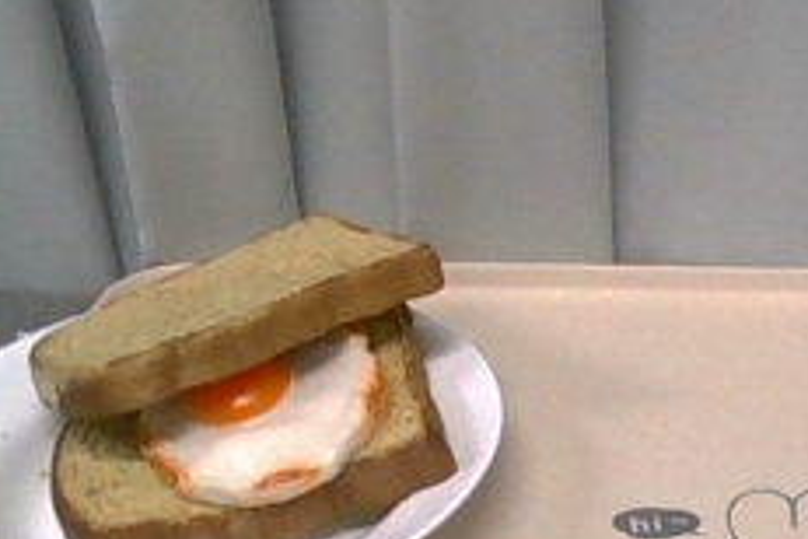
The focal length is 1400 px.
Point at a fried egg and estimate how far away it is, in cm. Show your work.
Position in the image: (274, 428)
Endpoints: (162, 474), (387, 386)
Apparent size = sqrt((387 - 162)^2 + (474 - 386)^2) = 242 px
Actual size ≈ 8.3 cm
Distance from the camera = focal length * actual size / apparent size = 1400 * 8.3 / 242 = 48.0 cm
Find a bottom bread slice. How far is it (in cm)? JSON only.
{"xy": [127, 523], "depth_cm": 47.2}
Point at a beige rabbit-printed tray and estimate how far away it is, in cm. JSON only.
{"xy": [725, 481], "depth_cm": 53.9}
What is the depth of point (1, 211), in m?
0.662
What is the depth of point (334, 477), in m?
0.479
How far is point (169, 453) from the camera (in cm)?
49.3
